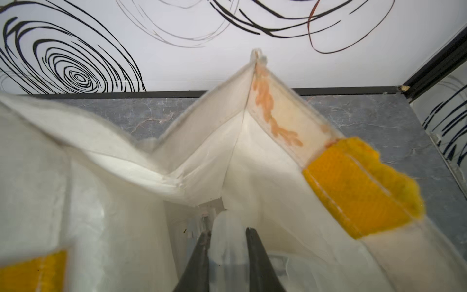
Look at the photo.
Prompt: Find: distance between gripper tips and the bag at (101, 195).
a. 10.0 inches b. 2.9 inches c. 5.4 inches
Response: b. 2.9 inches

Prompt: Is the yellow strap at (370, 197) within a radius of 1 inch around the gripper fingertips?
a. No b. Yes
Response: a. No

